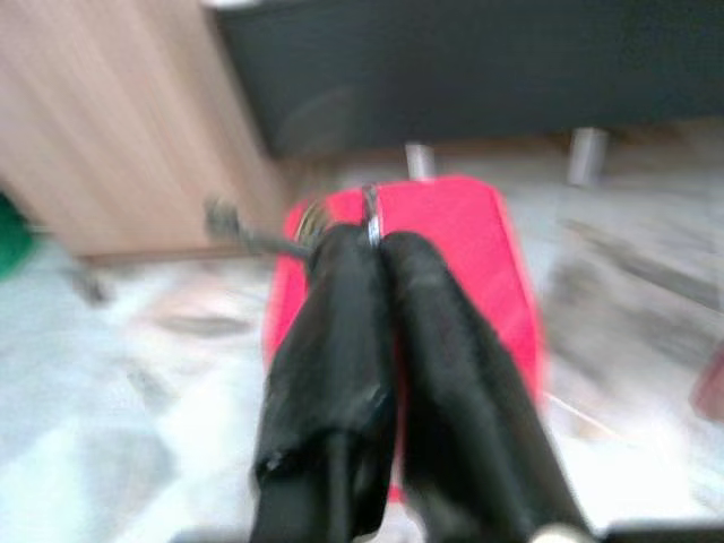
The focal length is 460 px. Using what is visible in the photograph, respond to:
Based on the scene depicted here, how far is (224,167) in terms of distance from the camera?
909mm

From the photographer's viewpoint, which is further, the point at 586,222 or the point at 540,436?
the point at 586,222

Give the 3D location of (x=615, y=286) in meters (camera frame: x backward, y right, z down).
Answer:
(-0.913, 0.522, 0.042)

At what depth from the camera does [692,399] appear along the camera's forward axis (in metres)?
0.750

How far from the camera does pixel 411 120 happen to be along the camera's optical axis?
965 mm

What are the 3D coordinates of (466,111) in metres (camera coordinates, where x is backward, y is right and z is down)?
(-0.936, 0.224, -0.320)

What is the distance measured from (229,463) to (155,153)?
61.0cm

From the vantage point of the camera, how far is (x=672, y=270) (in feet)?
2.999

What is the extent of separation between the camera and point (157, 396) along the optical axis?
937 mm

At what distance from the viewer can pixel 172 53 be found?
75.9cm

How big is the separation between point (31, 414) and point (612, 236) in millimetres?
1318

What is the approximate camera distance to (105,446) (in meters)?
0.887

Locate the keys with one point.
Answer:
[243, 233]

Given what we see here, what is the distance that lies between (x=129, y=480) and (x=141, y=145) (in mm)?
634

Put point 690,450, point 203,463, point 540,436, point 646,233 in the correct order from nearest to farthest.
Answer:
point 540,436 < point 690,450 < point 203,463 < point 646,233

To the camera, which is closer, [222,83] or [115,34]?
[115,34]

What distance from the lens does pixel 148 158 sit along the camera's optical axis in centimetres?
91.5

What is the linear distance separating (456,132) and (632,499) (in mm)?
729
